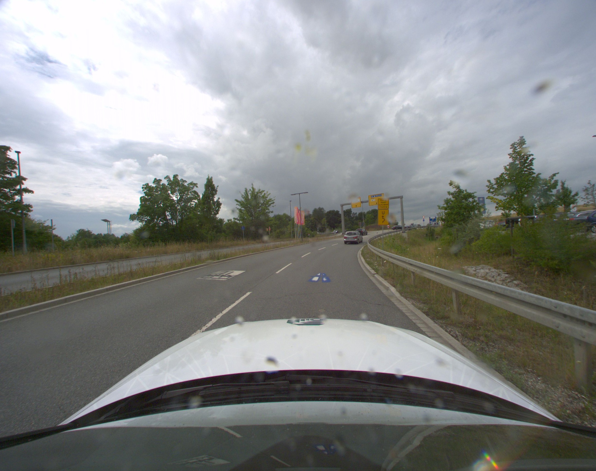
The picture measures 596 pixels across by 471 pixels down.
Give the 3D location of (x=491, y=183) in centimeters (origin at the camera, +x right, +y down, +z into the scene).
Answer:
(887, -233, 1042)

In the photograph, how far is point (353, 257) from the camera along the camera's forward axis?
46.5 ft

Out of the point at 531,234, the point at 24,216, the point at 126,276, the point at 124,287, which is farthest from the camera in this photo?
the point at 24,216

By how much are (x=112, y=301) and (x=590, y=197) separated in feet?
119

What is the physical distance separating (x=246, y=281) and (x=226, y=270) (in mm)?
2537

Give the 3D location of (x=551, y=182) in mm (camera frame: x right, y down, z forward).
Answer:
(10333, -2099, 9261)

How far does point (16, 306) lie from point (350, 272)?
891 centimetres

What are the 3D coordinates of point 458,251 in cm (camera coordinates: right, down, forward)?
(1204, 131, 1721)

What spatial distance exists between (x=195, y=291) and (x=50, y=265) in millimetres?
10545

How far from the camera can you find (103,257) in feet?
43.8

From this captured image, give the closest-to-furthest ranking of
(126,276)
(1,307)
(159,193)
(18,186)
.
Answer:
(1,307)
(126,276)
(18,186)
(159,193)

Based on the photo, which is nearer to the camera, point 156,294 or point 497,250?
point 156,294

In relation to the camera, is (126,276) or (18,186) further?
(18,186)

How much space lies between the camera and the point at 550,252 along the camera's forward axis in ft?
26.6

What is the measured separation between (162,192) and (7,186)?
490 inches

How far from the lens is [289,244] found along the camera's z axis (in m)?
25.3

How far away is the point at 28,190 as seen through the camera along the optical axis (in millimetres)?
18957

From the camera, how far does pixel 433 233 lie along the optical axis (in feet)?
154

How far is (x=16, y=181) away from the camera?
1760cm

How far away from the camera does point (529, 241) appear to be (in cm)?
877

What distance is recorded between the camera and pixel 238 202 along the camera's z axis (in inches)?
1613

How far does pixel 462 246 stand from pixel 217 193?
23884 mm

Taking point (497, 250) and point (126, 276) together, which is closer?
point (126, 276)
